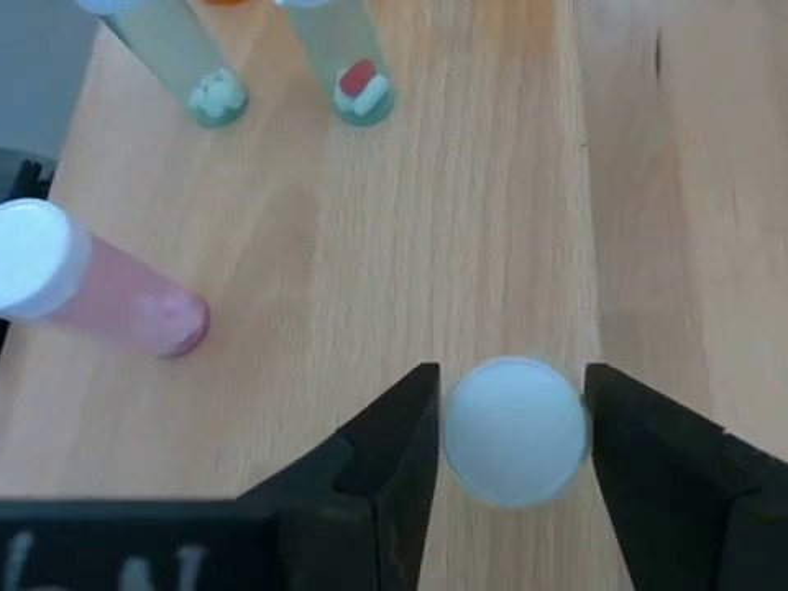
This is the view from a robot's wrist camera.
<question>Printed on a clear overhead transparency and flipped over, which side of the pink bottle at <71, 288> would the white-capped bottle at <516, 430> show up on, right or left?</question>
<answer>left</answer>
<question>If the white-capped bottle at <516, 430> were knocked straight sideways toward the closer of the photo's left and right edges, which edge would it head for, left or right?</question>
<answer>right</answer>
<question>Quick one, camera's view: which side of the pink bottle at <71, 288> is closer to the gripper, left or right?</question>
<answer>right</answer>
